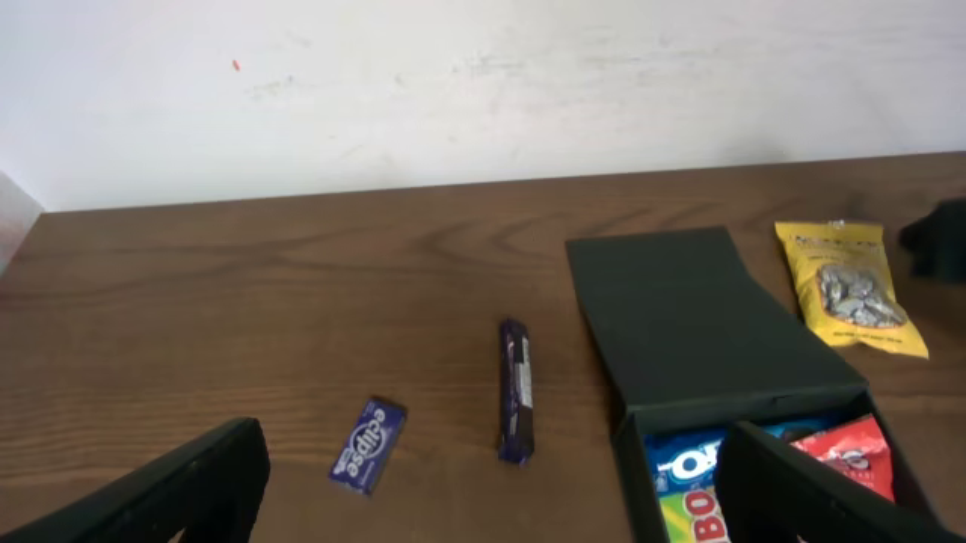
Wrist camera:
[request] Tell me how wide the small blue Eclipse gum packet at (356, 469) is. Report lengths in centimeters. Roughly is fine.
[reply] About 4cm, judging by the image.
